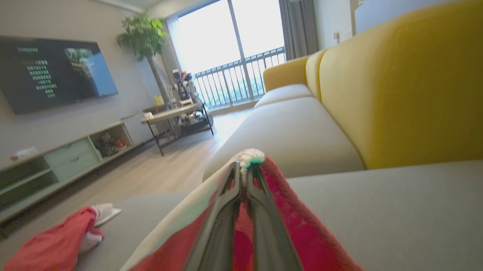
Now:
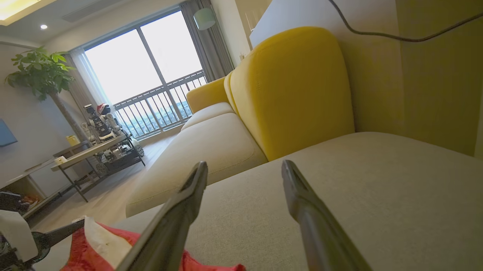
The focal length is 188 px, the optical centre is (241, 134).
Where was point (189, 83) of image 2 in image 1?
[267, 59]
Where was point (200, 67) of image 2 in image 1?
[282, 43]
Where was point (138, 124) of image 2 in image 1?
[212, 94]
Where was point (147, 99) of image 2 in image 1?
[224, 71]
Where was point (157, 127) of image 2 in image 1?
[228, 100]
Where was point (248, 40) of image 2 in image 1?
[351, 14]
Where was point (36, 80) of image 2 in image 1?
[138, 42]
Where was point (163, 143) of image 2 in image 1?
[230, 116]
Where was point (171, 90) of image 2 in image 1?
[248, 65]
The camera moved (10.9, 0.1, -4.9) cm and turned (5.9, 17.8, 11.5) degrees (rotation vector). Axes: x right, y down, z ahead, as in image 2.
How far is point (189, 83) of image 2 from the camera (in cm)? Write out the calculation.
Match in image 1: (267, 59)
Lens distortion: small
Without the rotation = (267, 59) rotated by (-5.9, -17.8, -11.5) degrees = (195, 82)
Shift in x = 195 - 189 = 6 px, too small to triangulate
Depth by eye ≈ 328.2 cm
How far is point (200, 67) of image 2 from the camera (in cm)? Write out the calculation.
Match in image 1: (282, 43)
Lens distortion: small
Without the rotation = (282, 43) rotated by (-5.9, -17.8, -11.5) degrees = (207, 66)
Shift in x = 207 - 200 = 7 px, too small to triangulate
Depth by eye ≈ 323.3 cm
